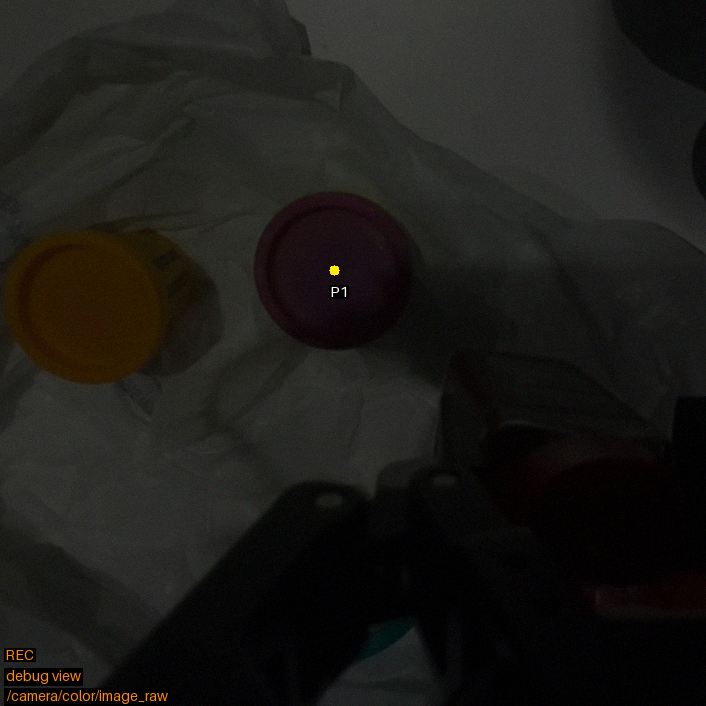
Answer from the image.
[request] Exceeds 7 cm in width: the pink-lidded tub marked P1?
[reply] No.
